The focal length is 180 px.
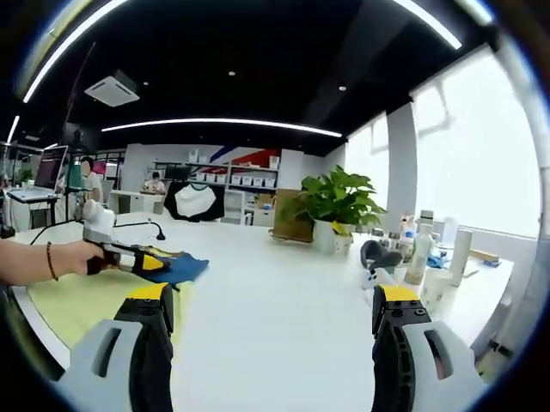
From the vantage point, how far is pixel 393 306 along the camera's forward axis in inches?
2.64

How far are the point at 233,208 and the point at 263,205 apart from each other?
2.492 ft

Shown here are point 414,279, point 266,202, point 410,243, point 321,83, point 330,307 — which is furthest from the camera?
point 266,202

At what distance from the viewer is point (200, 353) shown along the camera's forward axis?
0.153 m

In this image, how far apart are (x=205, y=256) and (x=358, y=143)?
393.6cm

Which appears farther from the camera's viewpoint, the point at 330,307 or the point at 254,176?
the point at 254,176

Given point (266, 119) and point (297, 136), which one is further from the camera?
point (297, 136)

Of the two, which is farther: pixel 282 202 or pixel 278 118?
pixel 278 118

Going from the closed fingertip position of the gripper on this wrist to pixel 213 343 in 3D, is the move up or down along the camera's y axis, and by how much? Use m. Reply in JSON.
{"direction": "down", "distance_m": 0.127}

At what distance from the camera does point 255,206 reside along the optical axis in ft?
10.631

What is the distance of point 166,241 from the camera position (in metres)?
0.581

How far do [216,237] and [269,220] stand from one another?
2232 mm

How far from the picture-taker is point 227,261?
1.645ft

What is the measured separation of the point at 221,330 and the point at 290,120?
4.094m

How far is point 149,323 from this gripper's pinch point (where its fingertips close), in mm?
99

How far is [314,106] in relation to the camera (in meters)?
2.955

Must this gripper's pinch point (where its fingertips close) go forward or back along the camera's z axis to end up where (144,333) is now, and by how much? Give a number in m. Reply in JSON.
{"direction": "back", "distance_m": 0.081}

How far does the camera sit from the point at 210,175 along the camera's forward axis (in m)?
5.259

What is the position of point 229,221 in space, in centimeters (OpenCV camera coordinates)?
(-61.3, 23.2, 245.6)

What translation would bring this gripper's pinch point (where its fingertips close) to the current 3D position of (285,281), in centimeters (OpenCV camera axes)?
(1.9, 13.0, 28.7)

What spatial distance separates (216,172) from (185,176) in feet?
5.266

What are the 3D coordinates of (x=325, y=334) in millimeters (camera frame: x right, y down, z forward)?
(80, 198, 218)

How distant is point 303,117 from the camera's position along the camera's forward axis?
3.484 meters

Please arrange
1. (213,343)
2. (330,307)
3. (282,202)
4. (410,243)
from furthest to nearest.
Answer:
(282,202), (410,243), (330,307), (213,343)

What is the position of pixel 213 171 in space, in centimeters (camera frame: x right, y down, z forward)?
(-183.0, -104.2, 528.8)

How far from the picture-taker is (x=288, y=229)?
3.007ft

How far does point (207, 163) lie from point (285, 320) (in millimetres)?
5627
